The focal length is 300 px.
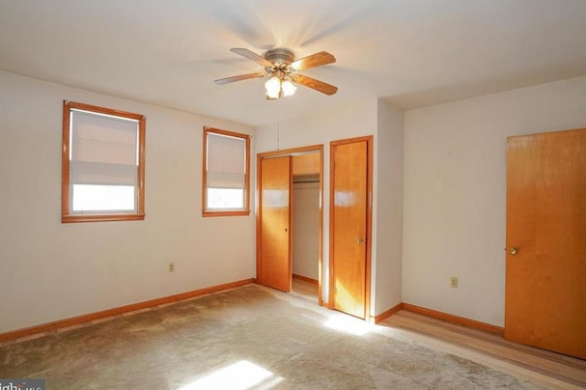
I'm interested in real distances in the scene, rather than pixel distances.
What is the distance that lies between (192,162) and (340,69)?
2.48 m

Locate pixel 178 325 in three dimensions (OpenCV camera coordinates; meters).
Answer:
(-1.26, 1.43, 3.23)

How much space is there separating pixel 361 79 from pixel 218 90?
4.92 ft

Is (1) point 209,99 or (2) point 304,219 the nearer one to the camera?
(1) point 209,99

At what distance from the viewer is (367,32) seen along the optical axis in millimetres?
2056

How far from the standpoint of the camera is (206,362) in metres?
2.53

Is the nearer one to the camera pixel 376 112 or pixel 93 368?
pixel 93 368

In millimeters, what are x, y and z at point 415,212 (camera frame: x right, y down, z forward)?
(1567, 228, 3828)

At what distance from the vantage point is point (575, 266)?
2.73m

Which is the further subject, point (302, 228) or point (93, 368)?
point (302, 228)

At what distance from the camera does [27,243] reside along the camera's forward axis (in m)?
2.91

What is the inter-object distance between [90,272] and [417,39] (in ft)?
12.8

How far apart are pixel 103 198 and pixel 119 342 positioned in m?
1.60

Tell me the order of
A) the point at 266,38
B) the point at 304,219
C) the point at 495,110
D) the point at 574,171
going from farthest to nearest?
the point at 304,219 → the point at 495,110 → the point at 574,171 → the point at 266,38

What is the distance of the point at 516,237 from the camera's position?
3018 millimetres

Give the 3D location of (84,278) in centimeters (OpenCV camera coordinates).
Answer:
(-231, 93, 325)

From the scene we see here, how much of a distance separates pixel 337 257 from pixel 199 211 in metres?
2.05

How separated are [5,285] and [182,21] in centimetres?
298

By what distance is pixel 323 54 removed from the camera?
6.43 ft

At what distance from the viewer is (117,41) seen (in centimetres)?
218

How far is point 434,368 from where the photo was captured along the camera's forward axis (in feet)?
8.21

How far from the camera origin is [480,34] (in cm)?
208

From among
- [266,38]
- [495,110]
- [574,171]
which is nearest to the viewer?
[266,38]
